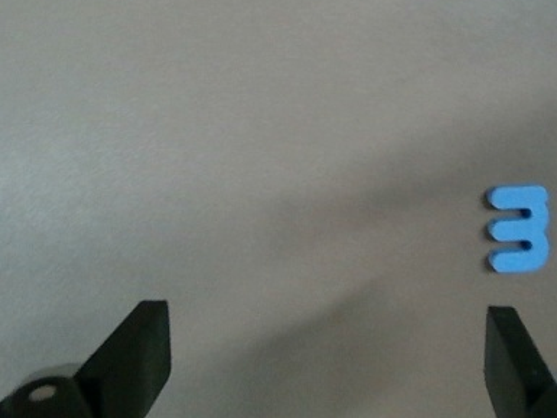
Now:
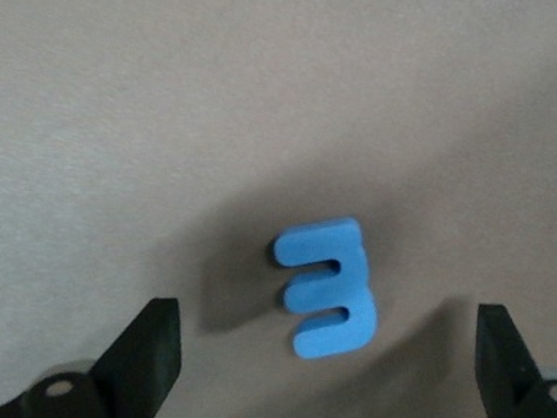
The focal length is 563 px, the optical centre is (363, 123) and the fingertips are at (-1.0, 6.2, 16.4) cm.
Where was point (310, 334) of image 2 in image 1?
[504, 256]
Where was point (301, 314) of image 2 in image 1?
[500, 242]
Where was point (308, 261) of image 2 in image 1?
[510, 207]
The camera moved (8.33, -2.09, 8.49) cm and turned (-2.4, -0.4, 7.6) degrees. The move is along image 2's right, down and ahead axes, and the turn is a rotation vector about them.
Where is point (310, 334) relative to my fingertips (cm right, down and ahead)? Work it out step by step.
In image 1: (504, 256)
Lens distortion: small
Without the rotation = (504, 256) rotated by (2.4, 0.4, -7.6) degrees = (522, 212)
Shift in x = 522 - 310 = 212 px
Pixels from centre = 522 - 363 = 159 px
Depth = (focal length * move right - pixels from centre * move ahead) / shift = (563 * 8.33 - 159 * 8.49) / 212 = (4689.79 - 1349.91) / 212 = 3339.88 / 212 = 15.8 cm
Right of the camera = (x - centre x) * depth / focal length = (310 - 363) * 15.8 / 563 = -1.5 cm
Down from the camera = (y - centre y) * depth / focal length = (334 - 123) * 15.8 / 563 = 5.9 cm
Offset = (right, down, depth) - fingertips = (-1.5, 5.9, 15.8) - (-1.0, 6.2, 16.4) = (-0.5, -0.3, -0.6) cm
Between the fingers? yes
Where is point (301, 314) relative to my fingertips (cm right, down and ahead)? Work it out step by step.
In image 1: (500, 242)
Lens distortion: small
Without the rotation = (500, 242) rotated by (2.4, 0.4, -7.6) degrees = (516, 199)
Shift in x = 516 - 301 = 215 px
Pixels from centre = 516 - 363 = 153 px
Depth = (focal length * move right - pixels from centre * move ahead) / shift = (563 * 8.33 - 153 * 8.49) / 215 = (4689.79 - 1298.97) / 215 = 3390.82 / 215 = 15.8 cm
Right of the camera = (x - centre x) * depth / focal length = (301 - 363) * 15.8 / 563 = -1.7 cm
Down from the camera = (y - centre y) * depth / focal length = (314 - 123) * 15.8 / 563 = 5.4 cm
Offset = (right, down, depth) - fingertips = (-1.7, 5.4, 15.8) - (-1.0, 6.2, 16.4) = (-0.7, -0.8, -0.6) cm
Between the fingers? yes
